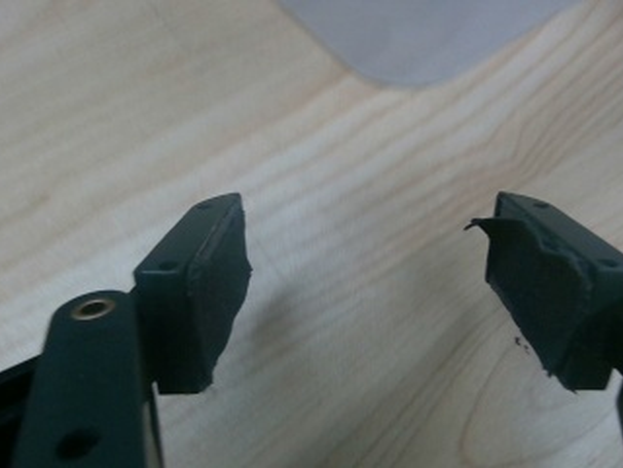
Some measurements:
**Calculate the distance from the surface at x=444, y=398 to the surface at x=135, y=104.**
139 millimetres.

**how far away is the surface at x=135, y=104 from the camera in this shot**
154 millimetres.

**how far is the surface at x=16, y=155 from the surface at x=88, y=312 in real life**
107 millimetres.

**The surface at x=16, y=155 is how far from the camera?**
149 millimetres.

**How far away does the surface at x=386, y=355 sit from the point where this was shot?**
108 millimetres.

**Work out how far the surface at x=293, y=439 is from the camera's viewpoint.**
102 millimetres.

